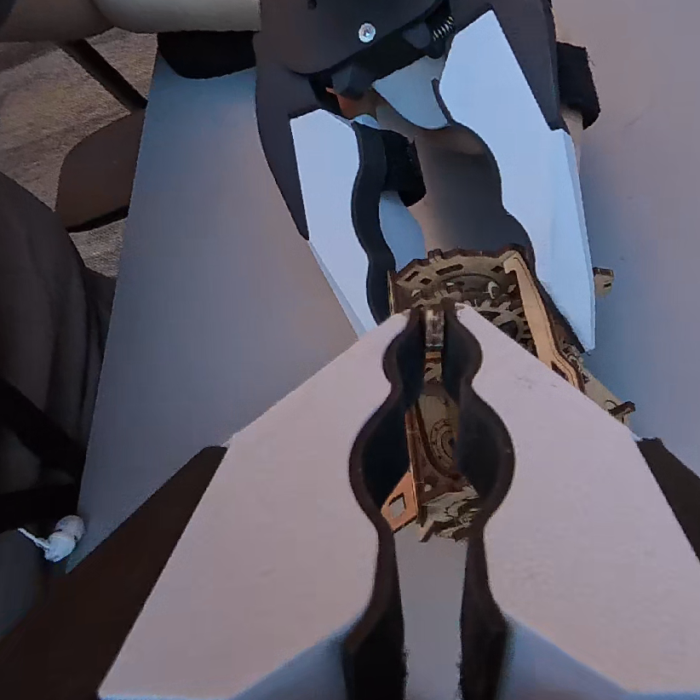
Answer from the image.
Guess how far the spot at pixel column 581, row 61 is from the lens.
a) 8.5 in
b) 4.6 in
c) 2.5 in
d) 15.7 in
a
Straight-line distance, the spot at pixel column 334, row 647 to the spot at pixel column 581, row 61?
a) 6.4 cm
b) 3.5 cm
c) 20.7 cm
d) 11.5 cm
c
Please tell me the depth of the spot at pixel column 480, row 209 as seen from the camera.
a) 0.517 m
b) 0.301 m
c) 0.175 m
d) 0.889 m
b
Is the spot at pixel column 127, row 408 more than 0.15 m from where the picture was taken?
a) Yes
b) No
a
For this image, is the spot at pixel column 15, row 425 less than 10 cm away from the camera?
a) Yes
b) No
b
